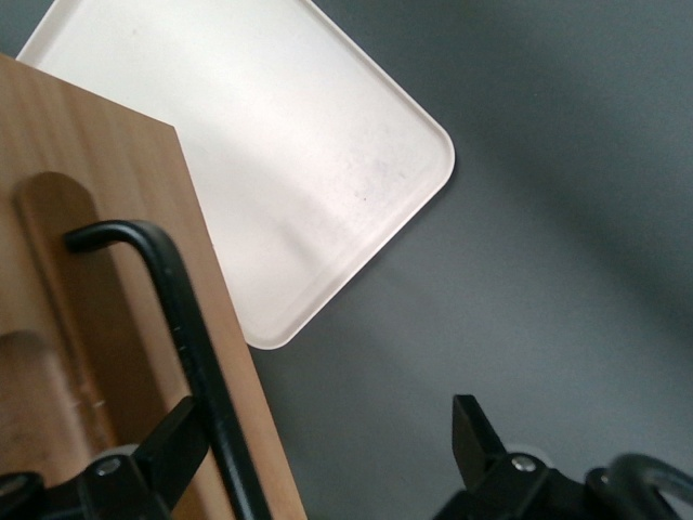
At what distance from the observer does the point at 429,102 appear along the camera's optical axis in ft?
1.203

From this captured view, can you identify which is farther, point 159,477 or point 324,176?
point 324,176

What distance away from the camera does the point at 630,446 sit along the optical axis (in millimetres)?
379

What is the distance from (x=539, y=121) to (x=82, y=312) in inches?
14.13

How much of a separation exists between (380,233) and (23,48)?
402 mm

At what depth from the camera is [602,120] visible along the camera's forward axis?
34.8cm

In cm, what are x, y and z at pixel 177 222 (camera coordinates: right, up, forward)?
(-8.5, 1.9, 20.4)

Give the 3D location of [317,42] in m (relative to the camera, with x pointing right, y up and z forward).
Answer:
(-0.030, 0.195, 0.372)

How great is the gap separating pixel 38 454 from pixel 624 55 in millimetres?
444

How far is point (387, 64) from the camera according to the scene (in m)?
0.367

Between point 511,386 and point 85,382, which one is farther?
point 511,386

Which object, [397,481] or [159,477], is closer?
[159,477]

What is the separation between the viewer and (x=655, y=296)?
0.360 meters

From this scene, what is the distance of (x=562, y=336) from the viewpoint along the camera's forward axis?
376mm

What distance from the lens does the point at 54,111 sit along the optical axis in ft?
0.515

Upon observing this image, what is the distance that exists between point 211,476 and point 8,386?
81mm

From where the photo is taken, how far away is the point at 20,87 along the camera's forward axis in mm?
146

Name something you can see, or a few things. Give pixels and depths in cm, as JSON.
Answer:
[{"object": "black bar handle", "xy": [191, 324], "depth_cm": 13.8}, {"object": "table", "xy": [563, 217], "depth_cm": 36.3}]
